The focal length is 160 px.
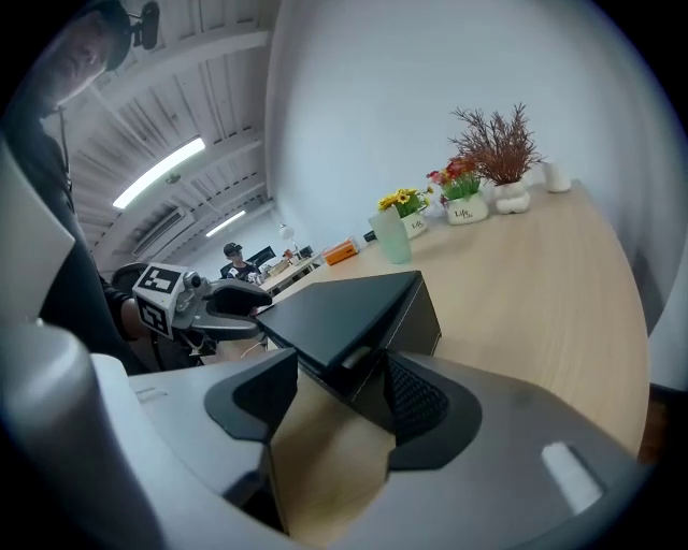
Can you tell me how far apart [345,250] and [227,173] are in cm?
389.9

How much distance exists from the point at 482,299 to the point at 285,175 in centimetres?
312.3

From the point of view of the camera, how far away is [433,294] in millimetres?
246

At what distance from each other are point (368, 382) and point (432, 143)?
97.8 cm

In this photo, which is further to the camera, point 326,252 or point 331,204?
point 331,204

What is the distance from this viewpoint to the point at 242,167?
2916 millimetres

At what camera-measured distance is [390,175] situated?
3.157 feet

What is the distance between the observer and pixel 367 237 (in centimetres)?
83.0

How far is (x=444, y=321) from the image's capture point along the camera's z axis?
191 millimetres

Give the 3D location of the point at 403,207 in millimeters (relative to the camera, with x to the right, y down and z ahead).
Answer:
(205, -228, 518)

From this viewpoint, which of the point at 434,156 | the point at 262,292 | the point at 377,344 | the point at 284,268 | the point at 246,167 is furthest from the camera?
the point at 246,167

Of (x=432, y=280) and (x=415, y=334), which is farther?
(x=432, y=280)

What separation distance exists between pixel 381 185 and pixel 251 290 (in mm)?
1155

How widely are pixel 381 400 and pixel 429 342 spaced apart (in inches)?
3.55

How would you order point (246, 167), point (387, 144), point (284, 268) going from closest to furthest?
point (387, 144) < point (284, 268) < point (246, 167)

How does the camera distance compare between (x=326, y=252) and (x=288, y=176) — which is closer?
(x=326, y=252)

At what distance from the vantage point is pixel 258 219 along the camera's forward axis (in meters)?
4.67

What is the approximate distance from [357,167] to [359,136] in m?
0.24

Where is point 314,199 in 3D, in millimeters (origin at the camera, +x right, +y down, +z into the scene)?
(-412, -1035, 2113)

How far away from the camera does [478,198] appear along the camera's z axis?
0.35m

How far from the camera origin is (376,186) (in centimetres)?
112.3

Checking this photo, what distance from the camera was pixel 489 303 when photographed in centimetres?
16.8

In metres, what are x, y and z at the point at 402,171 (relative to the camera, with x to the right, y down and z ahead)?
(0.359, -0.629, 0.866)
